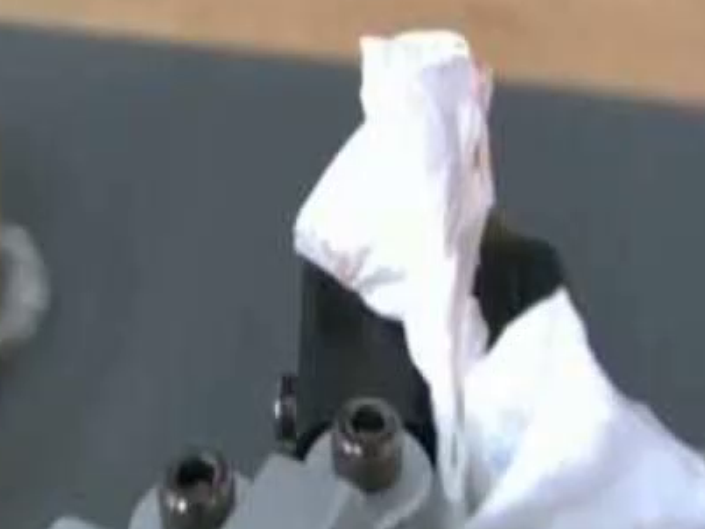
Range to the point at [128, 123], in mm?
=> About 209 mm
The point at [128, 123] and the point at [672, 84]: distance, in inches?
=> About 5.3 in
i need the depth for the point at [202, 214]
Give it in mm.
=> About 194 mm
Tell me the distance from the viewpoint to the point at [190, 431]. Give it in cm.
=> About 16.8 cm
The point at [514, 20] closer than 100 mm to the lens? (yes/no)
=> No
